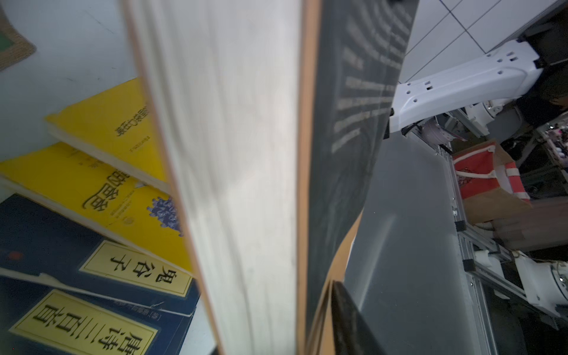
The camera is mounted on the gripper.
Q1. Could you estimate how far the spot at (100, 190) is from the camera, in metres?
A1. 0.202 m.

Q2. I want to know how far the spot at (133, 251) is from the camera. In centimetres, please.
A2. 20.3 cm.

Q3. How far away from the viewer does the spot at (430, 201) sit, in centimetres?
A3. 59.1 cm.

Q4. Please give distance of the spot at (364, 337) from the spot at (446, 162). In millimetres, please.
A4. 879 mm.

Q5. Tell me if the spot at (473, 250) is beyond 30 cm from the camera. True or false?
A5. True.

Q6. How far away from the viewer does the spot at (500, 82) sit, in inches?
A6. 11.4 in.

